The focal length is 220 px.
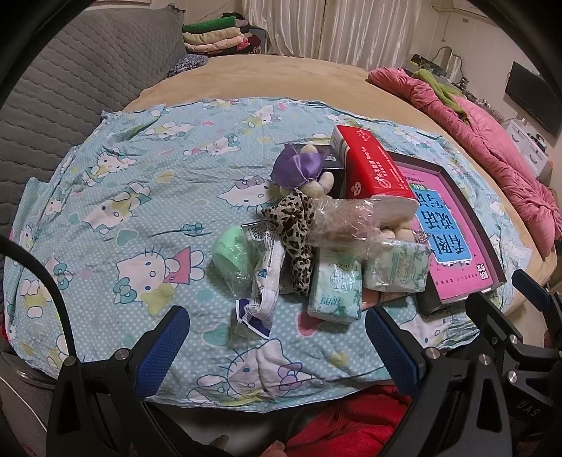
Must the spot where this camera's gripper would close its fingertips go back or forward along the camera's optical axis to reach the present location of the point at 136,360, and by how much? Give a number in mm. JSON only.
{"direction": "back", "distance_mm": 70}

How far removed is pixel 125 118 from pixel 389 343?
2.359ft

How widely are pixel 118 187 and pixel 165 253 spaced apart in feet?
0.612

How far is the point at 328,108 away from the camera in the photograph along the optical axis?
20.57 inches

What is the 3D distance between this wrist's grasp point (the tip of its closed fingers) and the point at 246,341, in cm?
8.7

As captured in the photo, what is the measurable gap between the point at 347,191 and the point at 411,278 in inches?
5.23

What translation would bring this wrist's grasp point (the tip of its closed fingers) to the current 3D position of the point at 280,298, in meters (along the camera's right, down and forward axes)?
(0.002, 0.019, 0.088)

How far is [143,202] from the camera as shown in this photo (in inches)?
11.18

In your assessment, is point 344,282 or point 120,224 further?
point 120,224

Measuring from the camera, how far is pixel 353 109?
1.845 ft

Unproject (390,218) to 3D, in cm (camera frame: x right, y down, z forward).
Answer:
(12.9, -3.1, 22.5)

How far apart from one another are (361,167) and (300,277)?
0.149 metres

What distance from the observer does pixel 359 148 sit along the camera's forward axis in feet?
0.850

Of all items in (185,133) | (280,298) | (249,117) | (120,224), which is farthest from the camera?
(249,117)

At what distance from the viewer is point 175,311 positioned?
0.323 feet

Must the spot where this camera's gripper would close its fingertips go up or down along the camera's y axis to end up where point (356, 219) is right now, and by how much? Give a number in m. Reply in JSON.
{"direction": "up", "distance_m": 0.059}

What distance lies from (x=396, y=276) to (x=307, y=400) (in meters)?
0.165

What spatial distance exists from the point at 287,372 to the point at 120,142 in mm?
547

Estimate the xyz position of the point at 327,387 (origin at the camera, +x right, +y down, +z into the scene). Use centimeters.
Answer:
(5.3, 15.3, 19.4)

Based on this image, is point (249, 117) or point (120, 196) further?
point (249, 117)

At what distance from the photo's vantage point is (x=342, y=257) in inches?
8.32

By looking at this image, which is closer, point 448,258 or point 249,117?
point 448,258

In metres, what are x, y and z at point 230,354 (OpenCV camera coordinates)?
(-0.046, 0.103, 0.184)

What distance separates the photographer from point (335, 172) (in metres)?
0.259

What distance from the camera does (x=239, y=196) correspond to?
30.4 centimetres

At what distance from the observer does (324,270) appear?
20.3 centimetres

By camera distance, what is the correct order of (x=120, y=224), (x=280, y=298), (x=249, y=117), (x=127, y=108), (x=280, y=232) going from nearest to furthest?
(x=280, y=232) → (x=280, y=298) → (x=120, y=224) → (x=249, y=117) → (x=127, y=108)
